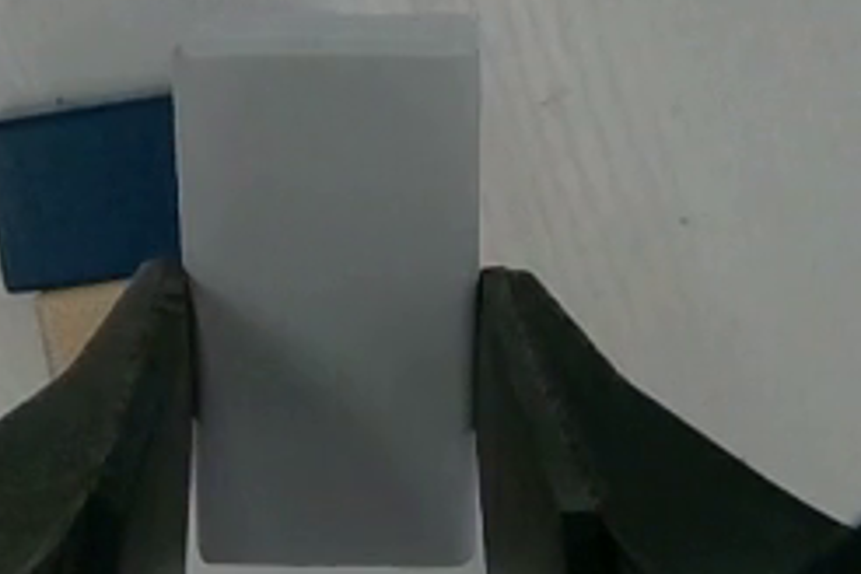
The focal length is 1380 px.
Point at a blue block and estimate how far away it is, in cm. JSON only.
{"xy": [82, 190], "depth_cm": 22.9}
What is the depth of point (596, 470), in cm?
8.8
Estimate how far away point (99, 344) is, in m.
0.113
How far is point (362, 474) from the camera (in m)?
0.148
